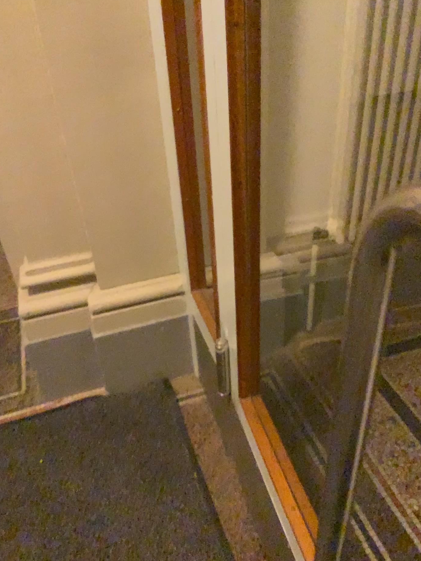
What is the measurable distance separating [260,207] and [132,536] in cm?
104

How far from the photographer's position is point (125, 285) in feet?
5.29

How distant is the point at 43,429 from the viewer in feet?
5.48

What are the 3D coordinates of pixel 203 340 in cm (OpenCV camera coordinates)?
(-2, 17, 142)

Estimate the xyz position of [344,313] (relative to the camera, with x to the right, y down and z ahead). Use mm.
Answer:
(442, 106, 1612)

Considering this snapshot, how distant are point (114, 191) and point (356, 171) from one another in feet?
2.69

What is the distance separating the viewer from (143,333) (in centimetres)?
168

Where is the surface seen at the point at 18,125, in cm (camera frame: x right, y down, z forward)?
(-52, -42, 132)

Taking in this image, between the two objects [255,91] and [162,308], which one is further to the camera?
[162,308]

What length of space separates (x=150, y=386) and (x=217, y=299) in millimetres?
714

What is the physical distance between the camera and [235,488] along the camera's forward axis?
1.46 meters

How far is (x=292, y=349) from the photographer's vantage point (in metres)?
1.93

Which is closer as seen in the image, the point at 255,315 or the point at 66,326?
the point at 255,315

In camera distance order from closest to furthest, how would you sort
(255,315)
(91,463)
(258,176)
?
(258,176), (255,315), (91,463)

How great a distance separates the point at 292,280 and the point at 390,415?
591mm

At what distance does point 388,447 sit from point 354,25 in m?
1.30

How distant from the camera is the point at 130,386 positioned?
1.78 meters

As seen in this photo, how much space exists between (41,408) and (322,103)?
1425 millimetres

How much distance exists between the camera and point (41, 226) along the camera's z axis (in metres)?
1.50

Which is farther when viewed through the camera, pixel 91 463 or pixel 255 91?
pixel 91 463

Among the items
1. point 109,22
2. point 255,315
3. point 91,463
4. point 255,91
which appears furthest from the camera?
point 91,463

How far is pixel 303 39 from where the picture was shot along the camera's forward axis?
147 cm

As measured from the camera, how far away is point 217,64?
830 millimetres
